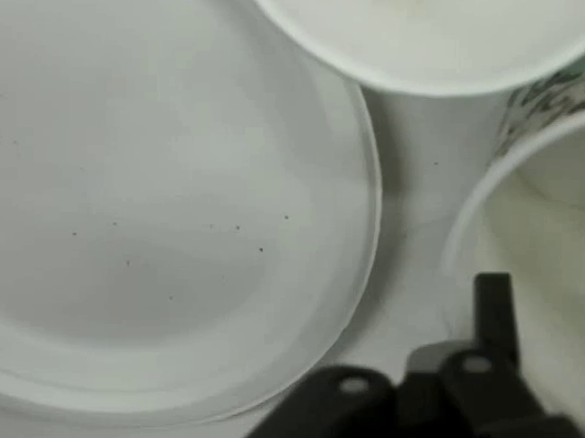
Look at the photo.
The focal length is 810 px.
(1) How much farther off is pixel (235, 402) than pixel (548, 336)?
Solution: 4.7in
(2) How far from the camera would you say pixel (134, 247) is?
Solution: 12.8in
(3) Which is further into the scene, the plain-walled white round cup located at (436, 11) or pixel (196, 391)?
Solution: Pixel (196, 391)
